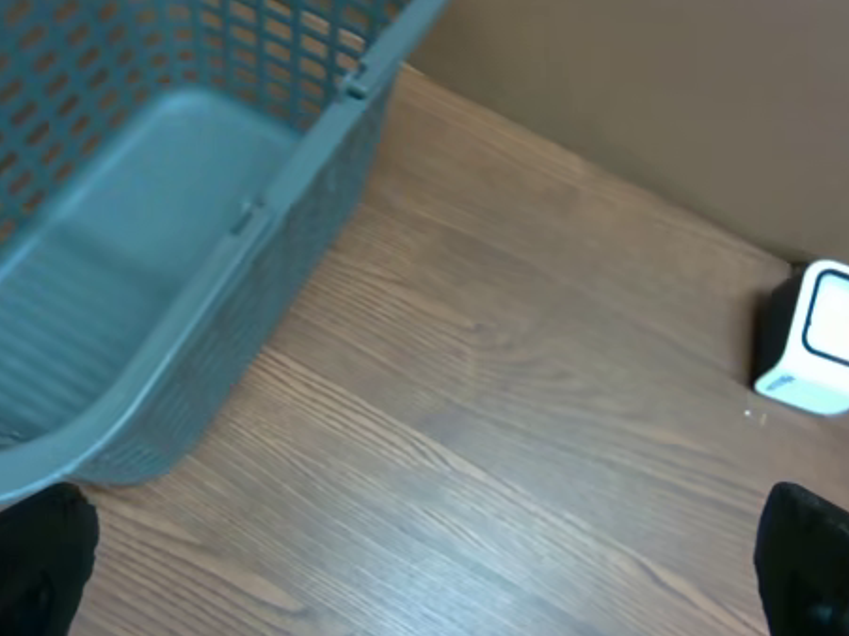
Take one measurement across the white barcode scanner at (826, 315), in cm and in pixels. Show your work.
True span ~ 14.2 cm
Endpoints: (803, 408), (839, 264)
Span in pixels = sqrt((839 - 803)**2 + (408 - 264)**2) = 148 px
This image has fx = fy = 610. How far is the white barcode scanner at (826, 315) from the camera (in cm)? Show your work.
Distance from the camera = focal length * true span / span in pixels = 610 * 14.2 / 148 = 58.5 cm
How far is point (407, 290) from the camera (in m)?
0.595
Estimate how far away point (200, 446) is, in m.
0.502
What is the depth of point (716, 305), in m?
0.646
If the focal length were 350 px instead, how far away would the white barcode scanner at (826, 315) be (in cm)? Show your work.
Distance from the camera = focal length * true span / span in pixels = 350 * 14.2 / 148 = 33.6 cm
